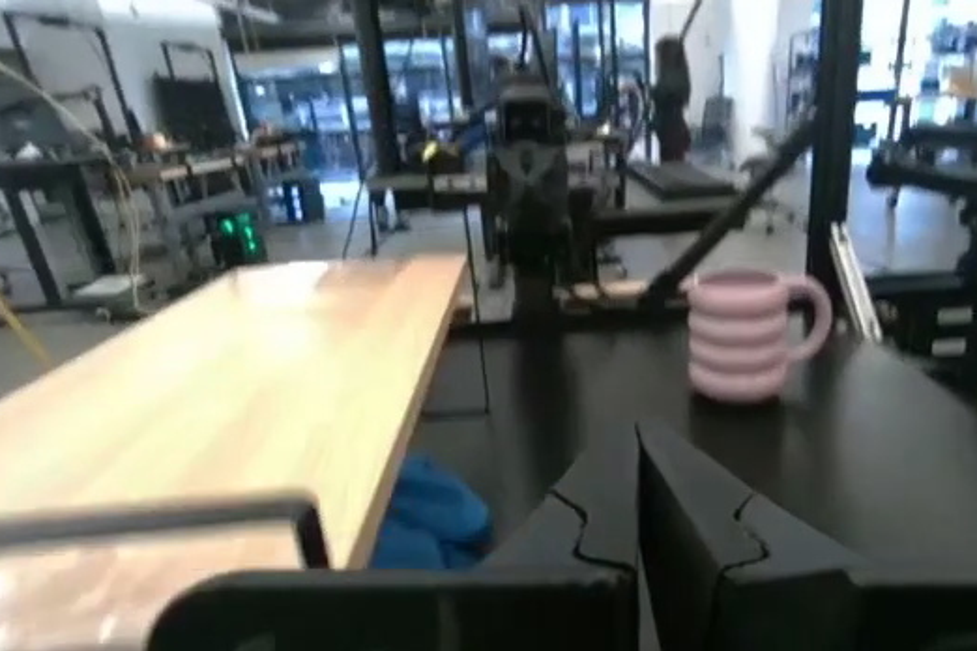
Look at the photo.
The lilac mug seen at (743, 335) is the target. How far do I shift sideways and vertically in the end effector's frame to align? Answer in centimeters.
Right: 12.8 centimeters, down: 11.5 centimeters
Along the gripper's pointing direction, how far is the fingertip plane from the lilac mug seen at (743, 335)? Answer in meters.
0.389 meters
